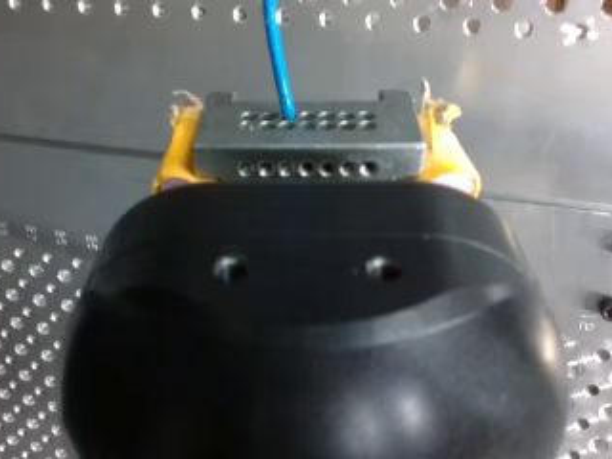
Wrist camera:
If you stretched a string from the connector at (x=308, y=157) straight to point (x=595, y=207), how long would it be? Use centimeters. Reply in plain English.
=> In the real scene, the connector at (x=308, y=157) and point (x=595, y=207) are separated by 18.0 centimeters, point to point.
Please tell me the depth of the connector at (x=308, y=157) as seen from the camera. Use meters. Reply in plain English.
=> From where the picture was taken, the connector at (x=308, y=157) is about 0.119 meters away.
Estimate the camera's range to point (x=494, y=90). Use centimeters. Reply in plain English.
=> The z-distance from the camera to point (x=494, y=90) is 24.4 centimeters.
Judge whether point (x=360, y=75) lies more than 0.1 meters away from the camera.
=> Yes
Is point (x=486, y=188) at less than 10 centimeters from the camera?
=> No
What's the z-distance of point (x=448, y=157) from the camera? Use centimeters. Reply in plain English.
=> Point (x=448, y=157) lies at roughly 12.6 centimeters from the camera.
